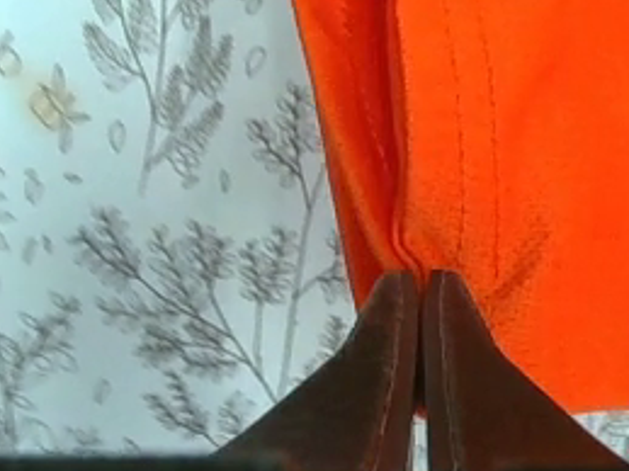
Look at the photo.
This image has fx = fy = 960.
[request] What distance separates point <142, 341> from the camera? Reply in plain English.
[reply] It's about 236 millimetres away.
[request] What distance separates point <125, 372> from point <25, 180>? Reply in plain English.
[reply] They're about 51 millimetres apart.
[request] Along the viewing direction, how far away is point <622, 302>? Reply in plain English.
[reply] I'd say 205 millimetres.
[request] What distance separates point <125, 372> from the camera? Reply in plain English.
[reply] About 237 millimetres from the camera.
